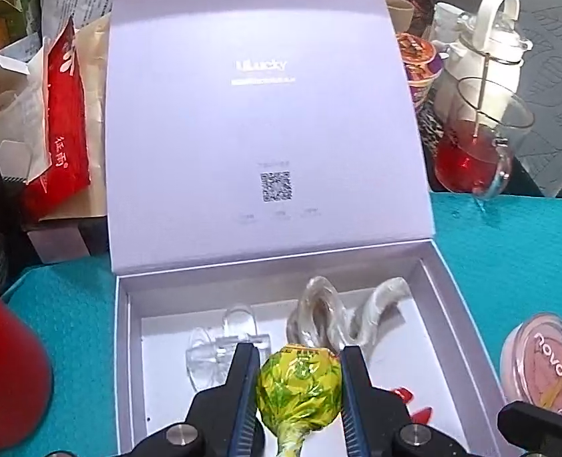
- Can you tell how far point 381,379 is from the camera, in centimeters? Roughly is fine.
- 27 centimeters.
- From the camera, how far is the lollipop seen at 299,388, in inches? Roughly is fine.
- 4 inches.
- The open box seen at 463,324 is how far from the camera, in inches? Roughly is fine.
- 10 inches.
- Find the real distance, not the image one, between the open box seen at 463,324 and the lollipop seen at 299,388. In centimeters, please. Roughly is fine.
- 19 centimeters.
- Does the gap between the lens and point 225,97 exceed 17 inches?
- No.
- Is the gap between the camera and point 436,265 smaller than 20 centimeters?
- No.
